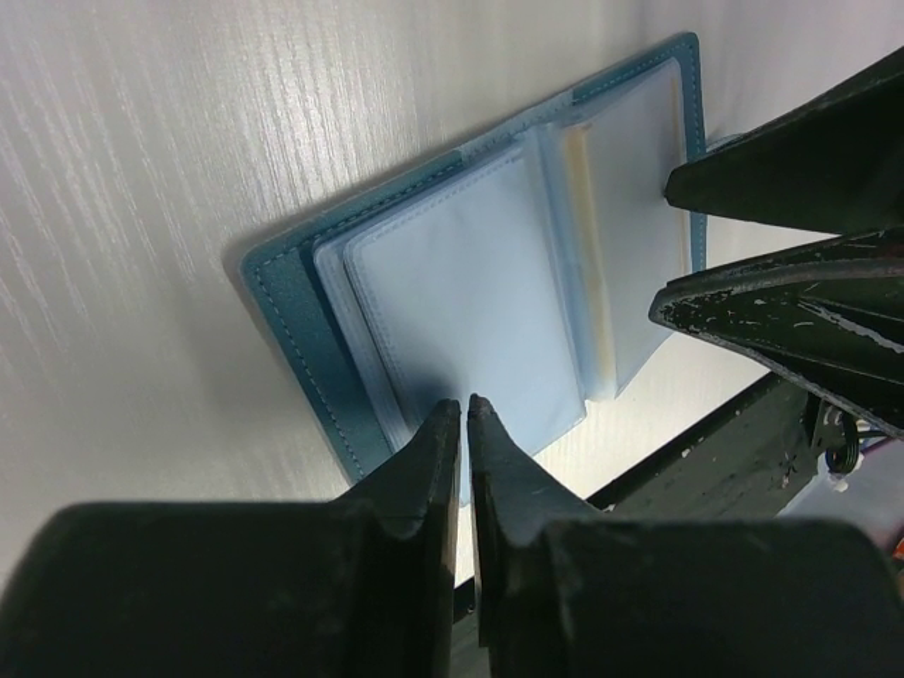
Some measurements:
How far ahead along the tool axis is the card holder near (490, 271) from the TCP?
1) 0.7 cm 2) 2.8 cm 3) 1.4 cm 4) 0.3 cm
2

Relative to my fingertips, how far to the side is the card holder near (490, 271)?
Right by 0.7 cm

